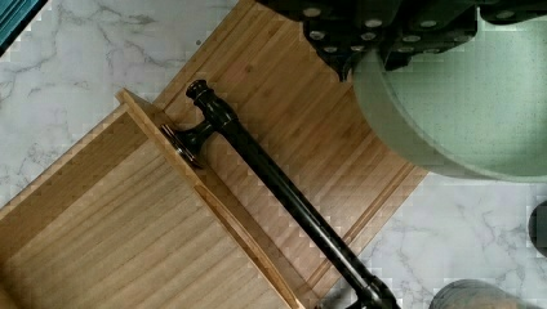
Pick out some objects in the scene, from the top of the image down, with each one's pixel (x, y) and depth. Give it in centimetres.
1. wooden cutting board: [259, 61]; 48.1 cm
2. wooden drawer: [120, 219]; 45.1 cm

